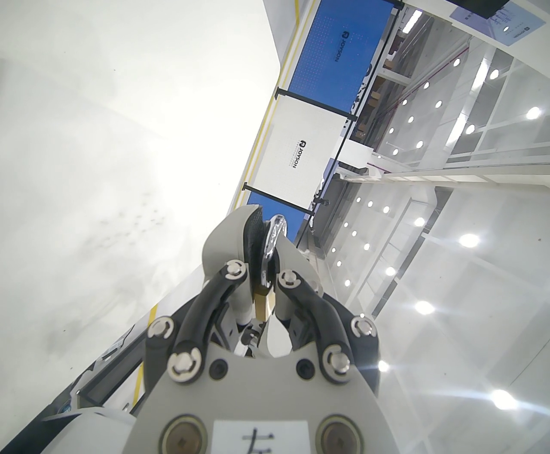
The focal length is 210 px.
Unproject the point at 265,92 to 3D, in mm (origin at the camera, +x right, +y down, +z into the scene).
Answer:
(-4, -334, 501)

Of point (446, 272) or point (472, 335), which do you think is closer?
point (472, 335)

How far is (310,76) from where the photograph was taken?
2.697 m

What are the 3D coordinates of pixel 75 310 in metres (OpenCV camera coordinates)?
(-0.221, 0.095, 0.222)

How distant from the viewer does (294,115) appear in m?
2.885

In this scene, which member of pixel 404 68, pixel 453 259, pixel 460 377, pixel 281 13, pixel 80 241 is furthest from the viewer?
pixel 404 68

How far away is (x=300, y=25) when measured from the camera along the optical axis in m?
2.500

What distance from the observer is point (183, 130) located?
0.885ft

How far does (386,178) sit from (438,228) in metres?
3.708

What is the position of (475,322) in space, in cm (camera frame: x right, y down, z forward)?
(520.0, 236.6, 472.5)

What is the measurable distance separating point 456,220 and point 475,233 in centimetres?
80.7

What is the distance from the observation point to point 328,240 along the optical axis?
12323 mm

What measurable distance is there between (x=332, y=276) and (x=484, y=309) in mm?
6964

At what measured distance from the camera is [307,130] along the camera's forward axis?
289.4cm

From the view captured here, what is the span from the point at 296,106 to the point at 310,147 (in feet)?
1.965

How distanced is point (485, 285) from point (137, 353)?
729.5 cm

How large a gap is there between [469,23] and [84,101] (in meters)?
3.869

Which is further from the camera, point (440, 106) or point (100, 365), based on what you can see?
point (440, 106)

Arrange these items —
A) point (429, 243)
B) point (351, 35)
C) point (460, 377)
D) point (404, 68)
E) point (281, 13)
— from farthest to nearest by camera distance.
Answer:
point (404, 68) → point (429, 243) → point (460, 377) → point (351, 35) → point (281, 13)

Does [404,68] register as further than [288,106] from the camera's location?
Yes

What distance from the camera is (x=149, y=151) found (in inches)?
9.00

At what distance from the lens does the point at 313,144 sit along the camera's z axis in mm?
2923

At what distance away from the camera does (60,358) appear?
0.228 metres
